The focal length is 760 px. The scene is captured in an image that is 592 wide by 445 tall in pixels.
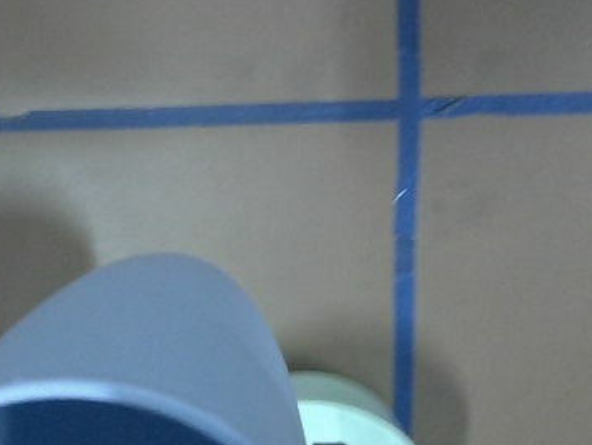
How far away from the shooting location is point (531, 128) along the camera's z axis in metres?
0.347

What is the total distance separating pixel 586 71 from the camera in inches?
13.29

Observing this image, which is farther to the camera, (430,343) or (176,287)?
(430,343)

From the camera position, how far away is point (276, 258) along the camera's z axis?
1.221ft

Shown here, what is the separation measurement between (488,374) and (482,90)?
0.147 m

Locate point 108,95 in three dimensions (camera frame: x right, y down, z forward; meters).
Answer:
(-0.085, -0.058, 0.342)

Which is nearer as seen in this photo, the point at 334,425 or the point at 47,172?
the point at 47,172

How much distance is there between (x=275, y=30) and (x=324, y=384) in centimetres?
17.1

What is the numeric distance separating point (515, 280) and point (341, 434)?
12.1 cm

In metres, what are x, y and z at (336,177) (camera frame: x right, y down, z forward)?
(0.019, -0.021, 0.356)

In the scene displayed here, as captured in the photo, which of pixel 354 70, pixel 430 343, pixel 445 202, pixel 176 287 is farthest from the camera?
pixel 430 343

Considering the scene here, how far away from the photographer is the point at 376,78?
0.339 meters

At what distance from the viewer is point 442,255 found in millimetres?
371

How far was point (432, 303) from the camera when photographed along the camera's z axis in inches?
14.98

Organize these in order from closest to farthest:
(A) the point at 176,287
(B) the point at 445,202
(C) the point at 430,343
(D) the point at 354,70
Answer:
(A) the point at 176,287 < (D) the point at 354,70 < (B) the point at 445,202 < (C) the point at 430,343

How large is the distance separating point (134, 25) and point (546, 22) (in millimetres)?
177

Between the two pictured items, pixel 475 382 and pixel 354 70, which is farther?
pixel 475 382

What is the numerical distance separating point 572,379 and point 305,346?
136 mm

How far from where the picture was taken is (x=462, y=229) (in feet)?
1.198

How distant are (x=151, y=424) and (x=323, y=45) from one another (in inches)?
7.44

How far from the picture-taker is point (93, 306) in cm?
15.1

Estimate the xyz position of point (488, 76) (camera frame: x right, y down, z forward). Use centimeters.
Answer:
(8.4, -6.4, 33.9)

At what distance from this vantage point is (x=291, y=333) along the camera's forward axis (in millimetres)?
388
